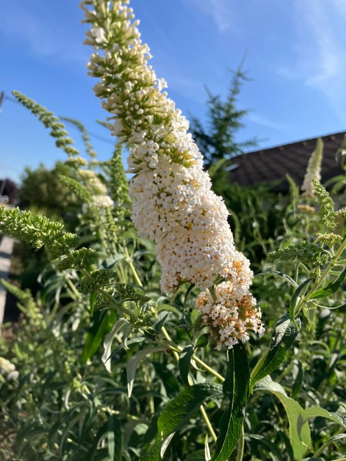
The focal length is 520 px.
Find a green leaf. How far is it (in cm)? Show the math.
Location: (277, 348)
Opposite edges: (251, 391), (298, 319)
Span in the image = √((298 − 251)² + (391 − 319)²) = 86 px
True span ≈ 7.3 cm
Distance = focal length × true span / span in the image = 520 × 7.3 / 86 = 44.1 cm
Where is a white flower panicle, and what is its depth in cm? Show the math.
Location: (230, 314)
Opposite edges: (205, 290), (260, 336)
Span in the image = √((260 − 205)² + (336 − 290)²) = 72 px
True span ≈ 6.4 cm
Distance = focal length × true span / span in the image = 520 × 6.4 / 72 = 46.2 cm
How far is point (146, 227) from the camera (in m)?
0.45
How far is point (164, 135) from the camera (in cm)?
44.2
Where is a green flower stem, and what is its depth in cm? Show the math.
Location: (201, 407)
Opposite edges: (152, 309), (215, 441)
Span in the image = √((215 − 152)² + (441 − 309)²) = 146 px
True span ≈ 14.6 cm
Distance = focal length × true span / span in the image = 520 × 14.6 / 146 = 52.0 cm
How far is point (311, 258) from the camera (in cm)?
44.5
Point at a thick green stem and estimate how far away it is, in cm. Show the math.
Location: (259, 363)
Opposite edges: (250, 378), (269, 346)
Span in the image = √((269 − 250)² + (378 − 346)²) = 37 px
True span ≈ 3.4 cm
Distance = focal length × true span / span in the image = 520 × 3.4 / 37 = 47.8 cm
